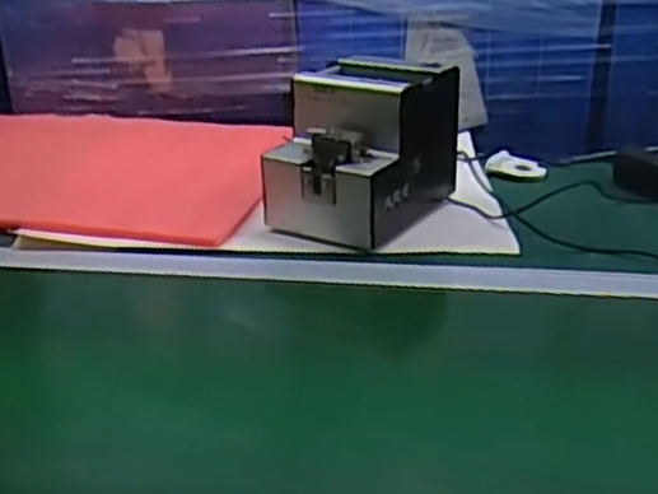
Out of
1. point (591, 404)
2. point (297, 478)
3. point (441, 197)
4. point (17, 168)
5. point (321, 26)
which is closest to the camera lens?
point (441, 197)

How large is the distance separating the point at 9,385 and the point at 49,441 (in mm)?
110

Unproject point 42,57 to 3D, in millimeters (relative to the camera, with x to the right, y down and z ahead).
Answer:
(-392, -259, 1194)

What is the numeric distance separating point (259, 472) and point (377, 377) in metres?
0.25

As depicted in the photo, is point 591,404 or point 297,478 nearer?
point 591,404

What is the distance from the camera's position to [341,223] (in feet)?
2.65

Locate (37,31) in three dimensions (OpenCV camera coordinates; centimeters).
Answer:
(-39.8, -29.5, 119.2)

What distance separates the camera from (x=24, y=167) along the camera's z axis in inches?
40.80

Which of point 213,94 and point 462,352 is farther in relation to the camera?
point 462,352

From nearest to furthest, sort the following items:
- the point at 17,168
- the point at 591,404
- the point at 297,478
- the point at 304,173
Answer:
1. the point at 304,173
2. the point at 17,168
3. the point at 591,404
4. the point at 297,478

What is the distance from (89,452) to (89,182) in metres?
0.52

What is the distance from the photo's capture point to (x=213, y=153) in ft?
3.49

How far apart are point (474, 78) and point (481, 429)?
0.55m

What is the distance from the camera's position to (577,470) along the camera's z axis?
1278 millimetres

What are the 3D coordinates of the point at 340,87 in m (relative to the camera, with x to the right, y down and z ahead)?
(0.011, -0.152, 0.821)

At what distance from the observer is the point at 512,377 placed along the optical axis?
1321 millimetres

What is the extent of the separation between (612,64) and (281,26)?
0.44m

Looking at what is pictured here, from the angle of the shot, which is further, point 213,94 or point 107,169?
point 213,94

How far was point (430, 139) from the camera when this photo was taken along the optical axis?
87.1 centimetres

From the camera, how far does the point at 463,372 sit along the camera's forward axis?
1.34 meters

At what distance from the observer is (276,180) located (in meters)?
0.84

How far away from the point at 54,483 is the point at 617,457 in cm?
85.7

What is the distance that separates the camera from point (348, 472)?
1393 mm
